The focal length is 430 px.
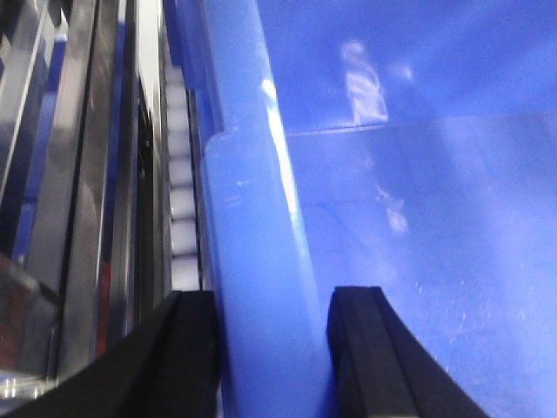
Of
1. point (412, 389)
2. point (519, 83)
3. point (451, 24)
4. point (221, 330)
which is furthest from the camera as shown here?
point (519, 83)

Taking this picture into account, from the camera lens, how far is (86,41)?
485 millimetres

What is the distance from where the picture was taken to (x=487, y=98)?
12.66 inches

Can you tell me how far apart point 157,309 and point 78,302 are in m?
0.252

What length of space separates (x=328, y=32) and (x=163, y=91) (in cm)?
26.8

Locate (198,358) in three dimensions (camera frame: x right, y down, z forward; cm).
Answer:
(-1.2, 3.3, 8.3)

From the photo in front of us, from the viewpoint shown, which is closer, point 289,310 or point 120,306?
point 289,310

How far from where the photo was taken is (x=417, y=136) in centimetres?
33.0

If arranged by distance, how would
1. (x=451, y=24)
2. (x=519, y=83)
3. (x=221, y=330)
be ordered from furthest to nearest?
(x=519, y=83), (x=451, y=24), (x=221, y=330)

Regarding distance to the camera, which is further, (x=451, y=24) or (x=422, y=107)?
(x=422, y=107)

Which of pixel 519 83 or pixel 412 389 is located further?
pixel 519 83

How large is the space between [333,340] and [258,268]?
21 mm

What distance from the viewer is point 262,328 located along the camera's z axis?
8.9cm

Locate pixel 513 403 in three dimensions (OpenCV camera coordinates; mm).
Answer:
(145, 125, 250)

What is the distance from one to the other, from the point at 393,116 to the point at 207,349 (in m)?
0.276

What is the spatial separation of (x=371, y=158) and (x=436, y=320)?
0.118 m

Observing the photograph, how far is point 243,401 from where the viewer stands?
8.3 centimetres

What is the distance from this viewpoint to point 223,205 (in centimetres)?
10.2

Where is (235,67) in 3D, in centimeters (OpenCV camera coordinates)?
(-0.8, -3.5, 12.6)

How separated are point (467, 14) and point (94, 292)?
308mm

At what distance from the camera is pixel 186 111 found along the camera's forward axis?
1.455 ft

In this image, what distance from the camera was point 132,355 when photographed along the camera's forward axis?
80mm

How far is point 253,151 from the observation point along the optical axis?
4.26 inches
